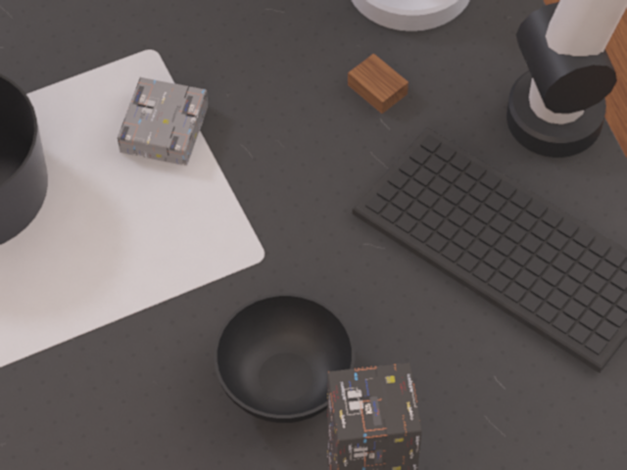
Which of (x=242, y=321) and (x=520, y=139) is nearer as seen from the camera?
(x=242, y=321)

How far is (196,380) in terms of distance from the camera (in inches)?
66.31

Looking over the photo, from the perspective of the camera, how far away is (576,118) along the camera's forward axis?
5.915 feet

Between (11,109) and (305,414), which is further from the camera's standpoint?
(11,109)

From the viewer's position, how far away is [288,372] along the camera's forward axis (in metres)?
1.68

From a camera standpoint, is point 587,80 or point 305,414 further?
point 587,80

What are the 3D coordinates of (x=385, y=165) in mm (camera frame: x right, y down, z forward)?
(75, -72, 1816)

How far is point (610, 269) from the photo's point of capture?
172.7 cm

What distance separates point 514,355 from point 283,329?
0.747 feet

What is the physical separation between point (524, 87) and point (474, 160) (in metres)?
0.10

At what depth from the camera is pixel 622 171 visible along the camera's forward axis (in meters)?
1.81

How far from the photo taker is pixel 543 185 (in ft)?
5.91

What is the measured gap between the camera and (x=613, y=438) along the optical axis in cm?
164.9

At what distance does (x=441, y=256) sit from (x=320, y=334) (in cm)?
15.2

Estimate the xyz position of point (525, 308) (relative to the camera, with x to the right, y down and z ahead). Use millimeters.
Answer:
(209, 73, 1708)

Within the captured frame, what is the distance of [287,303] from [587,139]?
0.37 metres

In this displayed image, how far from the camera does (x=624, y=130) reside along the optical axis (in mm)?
2929
